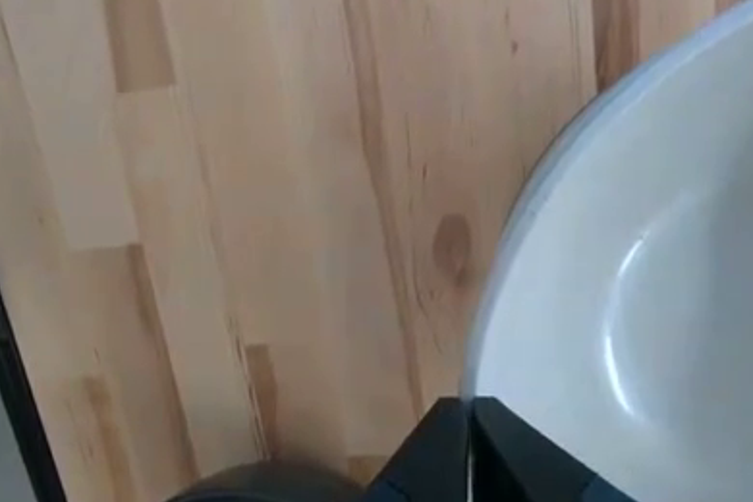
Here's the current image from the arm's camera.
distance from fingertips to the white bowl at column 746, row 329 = 3.1 inches
